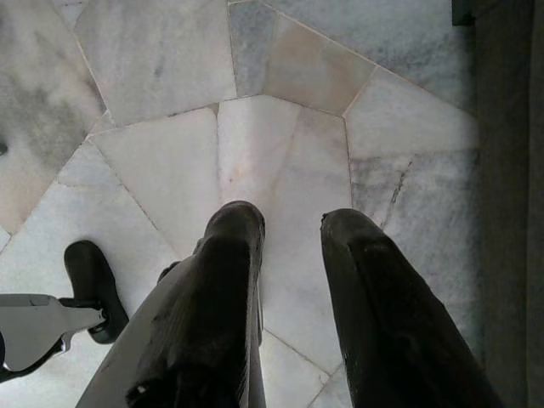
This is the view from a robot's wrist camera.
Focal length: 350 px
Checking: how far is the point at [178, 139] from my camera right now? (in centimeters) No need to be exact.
about 64 centimetres
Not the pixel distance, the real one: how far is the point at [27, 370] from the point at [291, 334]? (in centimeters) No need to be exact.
about 42 centimetres
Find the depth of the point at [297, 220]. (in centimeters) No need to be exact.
about 65 centimetres
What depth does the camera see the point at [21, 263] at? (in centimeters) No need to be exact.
about 64 centimetres
